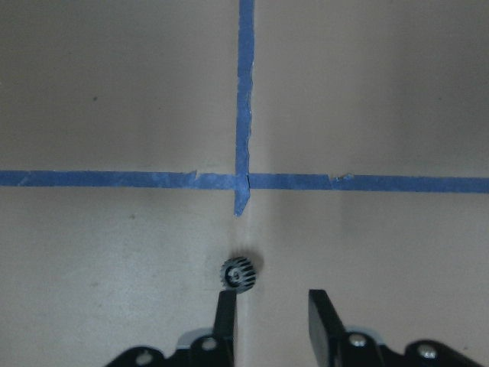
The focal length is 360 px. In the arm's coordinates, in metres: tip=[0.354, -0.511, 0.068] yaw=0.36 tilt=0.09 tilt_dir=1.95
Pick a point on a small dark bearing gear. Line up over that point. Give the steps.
Small dark bearing gear: at (238, 274)
Going straight down, the gripper lands at: (264, 269)
Error right in the picture: about -0.017 m
Error up in the picture: about -0.002 m
Picture right, in the arm's axes = (cos(yaw), sin(yaw)) = (cos(0.36), sin(0.36)) = (0.936, 0.352)
Picture up, in the arm's axes = (-sin(yaw), cos(yaw)) = (-0.352, 0.936)
Move = error right * picture right + error up * picture up = -0.017 * (0.936, 0.352) + (-0.002) * (-0.352, 0.936) = (-0.015, -0.008) m
Goal = tip + move = (0.354, -0.511) + (-0.015, -0.008) = (0.339, -0.519) m
Distance to move = sqrt((-0.015)^2 + (-0.008)^2) = 0.017 m
Lined up before moving (within 0.02 m)? 0.017 < 0.02, so yes
